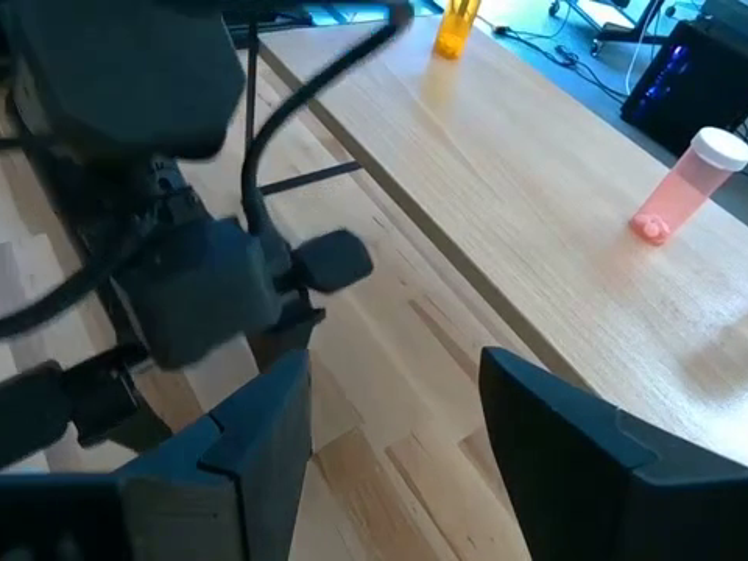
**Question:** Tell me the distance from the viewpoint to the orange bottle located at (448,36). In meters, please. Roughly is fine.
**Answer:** about 0.38 meters

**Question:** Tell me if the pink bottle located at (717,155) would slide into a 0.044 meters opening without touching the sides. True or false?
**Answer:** true

